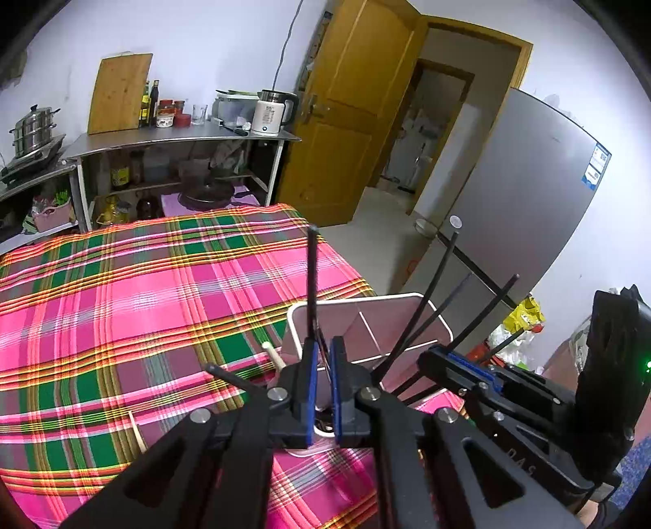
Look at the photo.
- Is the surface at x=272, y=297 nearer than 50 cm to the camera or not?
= Yes
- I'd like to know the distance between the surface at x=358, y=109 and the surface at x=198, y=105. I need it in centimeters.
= 98.7
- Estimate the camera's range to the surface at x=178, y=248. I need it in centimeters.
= 38.0
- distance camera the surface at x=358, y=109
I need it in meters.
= 1.335
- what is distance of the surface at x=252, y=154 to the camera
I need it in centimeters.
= 142.4
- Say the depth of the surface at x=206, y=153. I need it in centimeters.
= 121.4
